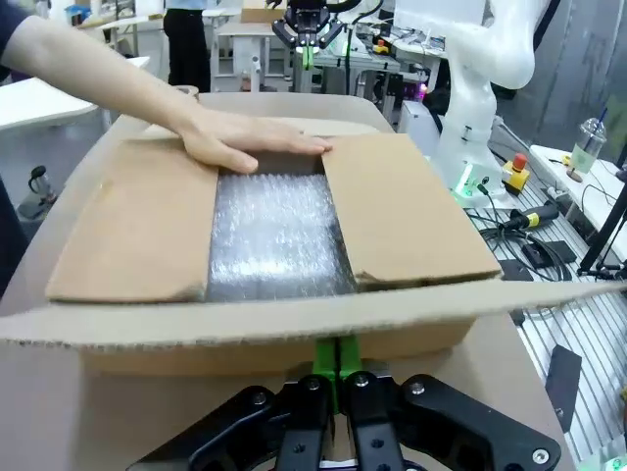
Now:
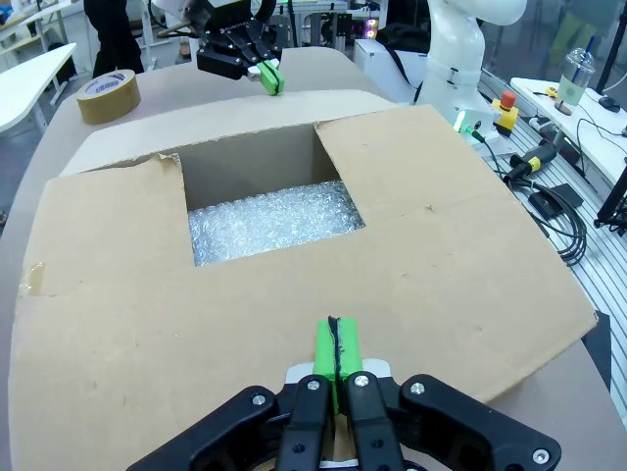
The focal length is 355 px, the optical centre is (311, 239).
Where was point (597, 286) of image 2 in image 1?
[574, 330]
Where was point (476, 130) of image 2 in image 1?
[483, 184]
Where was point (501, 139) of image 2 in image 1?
[507, 196]
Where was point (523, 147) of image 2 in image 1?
[528, 205]
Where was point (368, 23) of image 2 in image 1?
[421, 87]
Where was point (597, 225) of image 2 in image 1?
[579, 273]
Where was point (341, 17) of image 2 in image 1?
[393, 77]
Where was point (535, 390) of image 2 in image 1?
[467, 366]
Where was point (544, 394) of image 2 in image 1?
[475, 372]
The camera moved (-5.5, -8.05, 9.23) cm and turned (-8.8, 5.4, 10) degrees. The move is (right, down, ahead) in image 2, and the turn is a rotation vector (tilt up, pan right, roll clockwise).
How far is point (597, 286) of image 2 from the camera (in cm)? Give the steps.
In image 1: (574, 330)
Lens distortion: too large to triangulate
Depth by eye: about 48.1 cm
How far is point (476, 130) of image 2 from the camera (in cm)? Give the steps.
In image 1: (483, 184)
Lens distortion: too large to triangulate
Depth by eye: about 68.5 cm
